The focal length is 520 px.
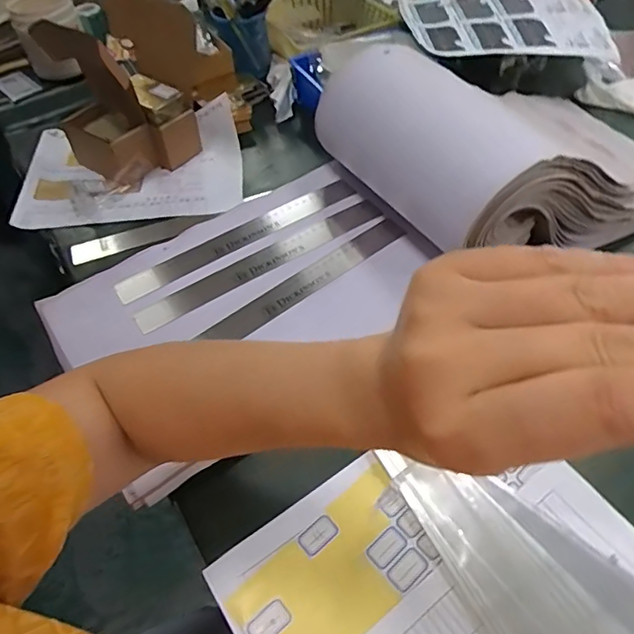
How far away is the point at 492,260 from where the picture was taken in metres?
0.162

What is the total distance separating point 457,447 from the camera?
0.142 m

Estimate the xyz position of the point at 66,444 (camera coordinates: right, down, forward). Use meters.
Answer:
(-0.132, 0.067, 0.275)

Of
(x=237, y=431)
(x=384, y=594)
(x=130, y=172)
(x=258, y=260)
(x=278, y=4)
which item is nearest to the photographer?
(x=237, y=431)

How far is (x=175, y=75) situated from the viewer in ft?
2.827

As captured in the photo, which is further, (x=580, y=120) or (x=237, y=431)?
(x=580, y=120)

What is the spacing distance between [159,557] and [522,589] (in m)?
0.970

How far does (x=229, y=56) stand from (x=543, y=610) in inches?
32.86

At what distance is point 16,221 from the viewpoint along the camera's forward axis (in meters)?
0.651

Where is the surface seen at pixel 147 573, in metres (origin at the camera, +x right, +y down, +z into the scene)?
(-0.372, 0.563, 1.145)

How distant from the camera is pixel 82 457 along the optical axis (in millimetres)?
282

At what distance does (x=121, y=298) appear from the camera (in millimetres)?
540

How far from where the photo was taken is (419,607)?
385 millimetres

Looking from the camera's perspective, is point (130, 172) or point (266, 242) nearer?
point (266, 242)

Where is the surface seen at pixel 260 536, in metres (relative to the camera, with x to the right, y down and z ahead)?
(-0.046, 0.176, 0.420)

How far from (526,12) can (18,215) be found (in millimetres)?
767

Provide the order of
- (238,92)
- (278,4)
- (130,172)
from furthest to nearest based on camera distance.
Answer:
(278,4) → (238,92) → (130,172)

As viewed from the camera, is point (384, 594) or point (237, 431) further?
point (384, 594)

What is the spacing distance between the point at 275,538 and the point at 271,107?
24.36 inches

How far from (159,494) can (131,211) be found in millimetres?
391

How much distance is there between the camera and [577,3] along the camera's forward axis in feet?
2.566

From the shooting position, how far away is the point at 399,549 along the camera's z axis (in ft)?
1.346

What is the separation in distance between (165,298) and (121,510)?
734mm
